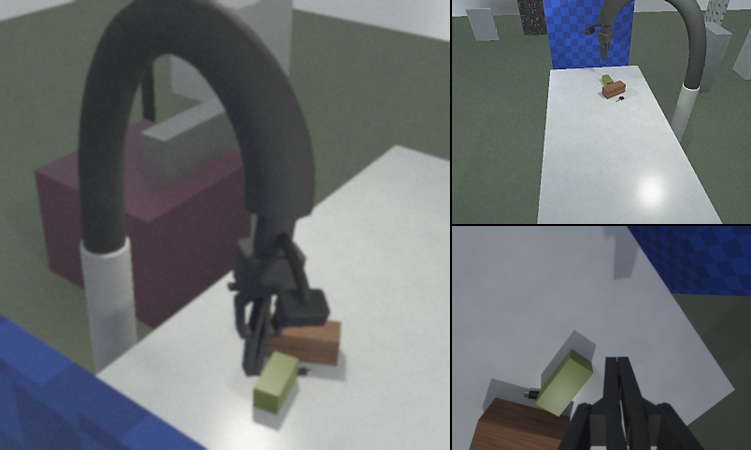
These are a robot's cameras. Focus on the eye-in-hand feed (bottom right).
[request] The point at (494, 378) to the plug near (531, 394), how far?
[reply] 0.058 m
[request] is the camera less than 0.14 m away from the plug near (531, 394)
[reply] no
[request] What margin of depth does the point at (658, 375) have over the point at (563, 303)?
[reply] 0.048 m
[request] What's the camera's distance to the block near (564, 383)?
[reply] 0.232 m
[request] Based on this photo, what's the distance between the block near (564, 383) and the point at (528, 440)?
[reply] 0.090 m
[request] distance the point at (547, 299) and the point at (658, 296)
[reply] 0.157 m
